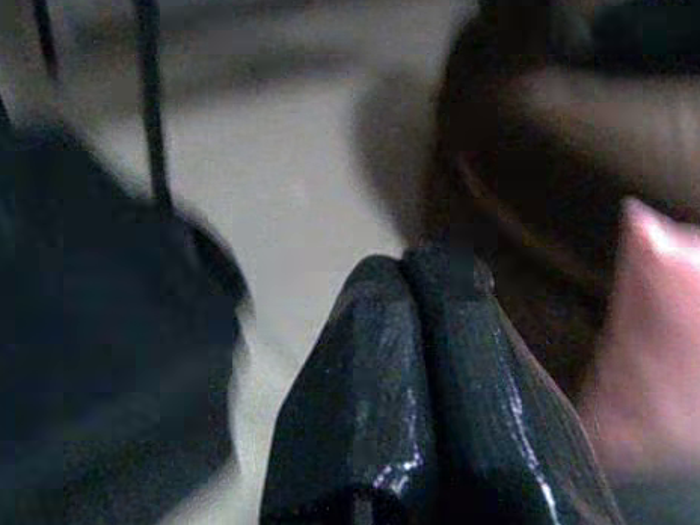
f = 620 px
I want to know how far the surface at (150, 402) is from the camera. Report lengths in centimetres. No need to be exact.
It's about 47 centimeters away.
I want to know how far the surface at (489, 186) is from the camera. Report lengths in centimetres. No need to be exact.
It's about 77 centimeters away.
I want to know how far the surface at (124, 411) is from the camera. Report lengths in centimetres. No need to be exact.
It's about 46 centimeters away.
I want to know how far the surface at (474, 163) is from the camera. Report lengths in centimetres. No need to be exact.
It's about 78 centimeters away.
